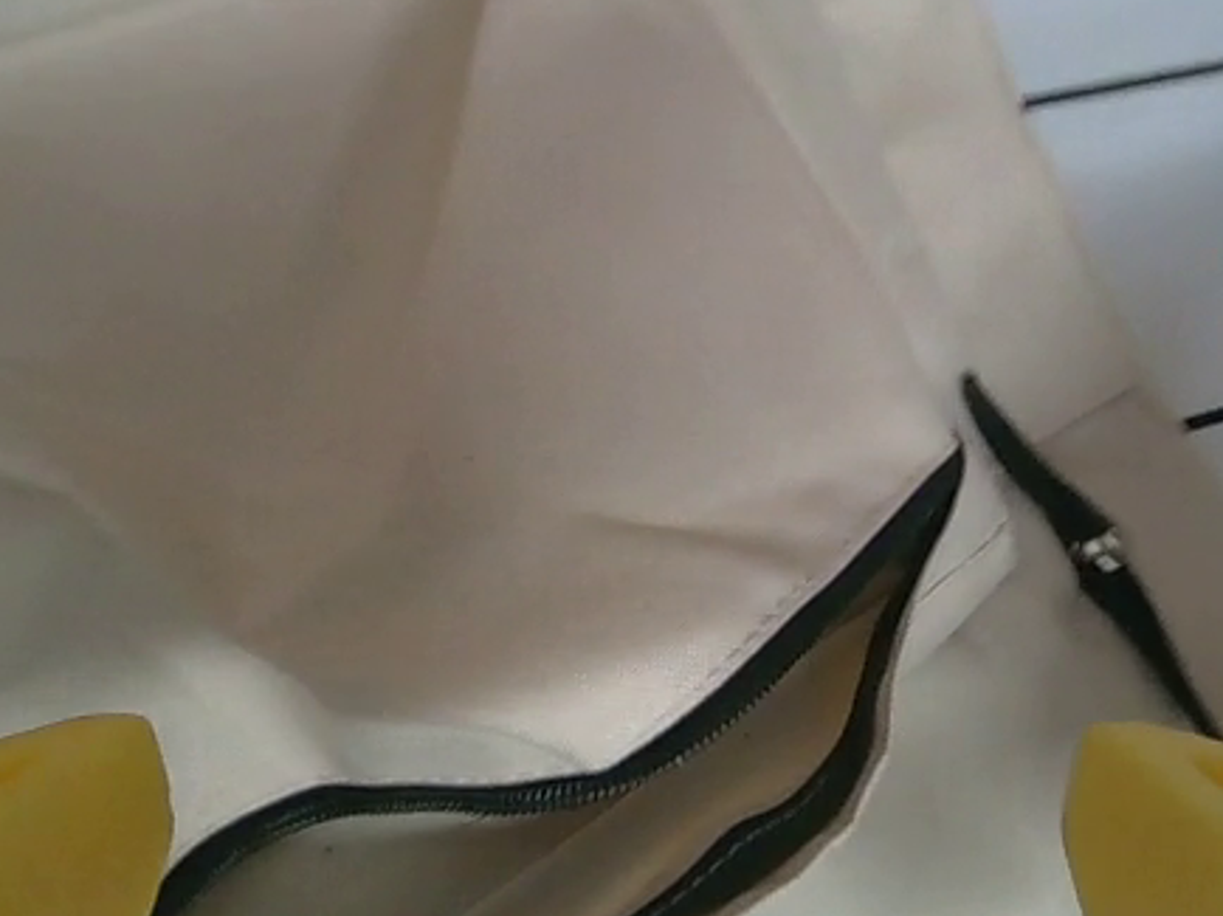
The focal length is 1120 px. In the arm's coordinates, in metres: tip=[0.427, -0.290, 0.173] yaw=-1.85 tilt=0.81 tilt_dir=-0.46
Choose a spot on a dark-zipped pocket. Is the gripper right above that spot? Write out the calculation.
Dark-zipped pocket: at (835, 731)
Going straight down, the gripper lands at: (501, 761)
Gap right in the image ≈ 0.067 m
Gap up in the image ≈ 0.006 m
Image right, in the arm's axes = (cos(yaw), sin(yaw)) = (cos(-1.85), sin(-1.85)) = (-0.276, -0.961)
Image up, in the arm's axes = (-sin(yaw), cos(yaw)) = (0.961, -0.276)
Move = gap right × image right + gap up × image up = 0.067 × (-0.276, -0.961) + 0.006 × (0.961, -0.276) = (-0.013, -0.066) m
New position = tip + move = (0.427, -0.290) + (-0.013, -0.066) = (0.414, -0.356) m
Distance to move = √((-0.013)² + (-0.066)²) = 0.067 m
Lined up (within 0.02 m)? 0.067 ≥ 0.02, so no
